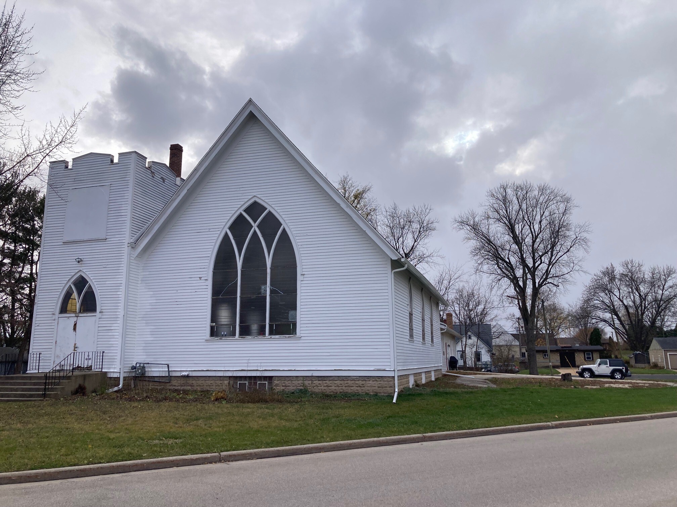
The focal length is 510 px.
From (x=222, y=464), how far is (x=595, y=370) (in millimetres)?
33599

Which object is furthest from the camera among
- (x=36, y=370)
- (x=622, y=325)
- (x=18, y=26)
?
(x=622, y=325)

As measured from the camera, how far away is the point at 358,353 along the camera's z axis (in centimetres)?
1602

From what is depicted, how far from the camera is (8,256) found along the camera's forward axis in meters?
29.9

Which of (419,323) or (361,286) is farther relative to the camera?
(419,323)

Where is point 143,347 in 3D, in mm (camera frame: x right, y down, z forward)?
(-6832, 3301, 17938)

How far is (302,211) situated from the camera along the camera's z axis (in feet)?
56.5

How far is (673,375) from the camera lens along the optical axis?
40875 mm

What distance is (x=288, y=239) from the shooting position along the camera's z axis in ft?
56.5

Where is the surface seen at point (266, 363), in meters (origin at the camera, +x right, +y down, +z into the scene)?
(-2.34, 3.58, 16.61)

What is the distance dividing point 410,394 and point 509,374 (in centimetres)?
2024

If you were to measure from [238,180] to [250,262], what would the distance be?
3.00m

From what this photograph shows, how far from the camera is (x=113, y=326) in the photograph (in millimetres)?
17844

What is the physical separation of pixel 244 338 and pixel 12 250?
806 inches

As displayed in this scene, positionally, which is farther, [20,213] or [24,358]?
[24,358]

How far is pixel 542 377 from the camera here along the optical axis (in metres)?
30.8

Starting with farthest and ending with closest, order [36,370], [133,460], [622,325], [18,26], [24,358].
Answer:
[622,325] → [24,358] → [36,370] → [18,26] → [133,460]

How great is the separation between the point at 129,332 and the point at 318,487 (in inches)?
525

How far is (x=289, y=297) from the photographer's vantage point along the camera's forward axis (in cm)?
1688

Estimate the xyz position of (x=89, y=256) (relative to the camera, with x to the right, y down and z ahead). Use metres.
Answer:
(-9.11, 0.12, 18.73)

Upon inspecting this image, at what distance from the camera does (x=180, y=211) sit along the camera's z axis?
18312 mm

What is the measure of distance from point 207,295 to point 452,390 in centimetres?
965

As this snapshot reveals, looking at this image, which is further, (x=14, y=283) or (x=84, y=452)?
(x=14, y=283)
